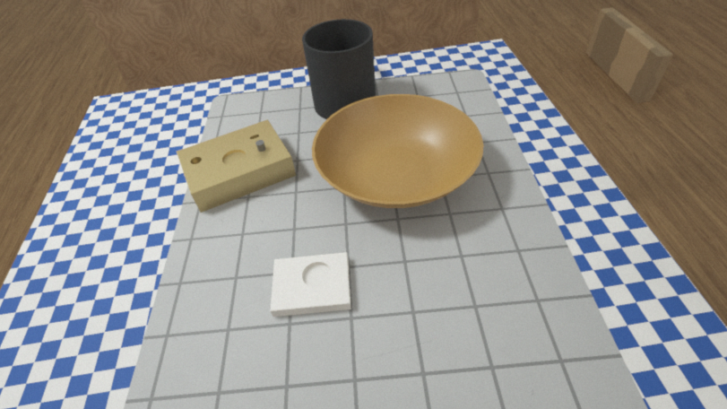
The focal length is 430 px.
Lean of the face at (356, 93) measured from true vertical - 0 degrees
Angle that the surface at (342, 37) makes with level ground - 90 degrees
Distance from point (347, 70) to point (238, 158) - 15 centimetres
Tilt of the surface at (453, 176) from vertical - 49 degrees
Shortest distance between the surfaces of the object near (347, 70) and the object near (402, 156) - 2 centimetres
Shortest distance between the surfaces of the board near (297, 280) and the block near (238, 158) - 10 centimetres
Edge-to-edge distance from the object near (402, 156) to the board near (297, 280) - 5 centimetres
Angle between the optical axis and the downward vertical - 43 degrees
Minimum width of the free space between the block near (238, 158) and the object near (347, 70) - 7 centimetres
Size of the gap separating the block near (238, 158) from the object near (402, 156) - 3 centimetres
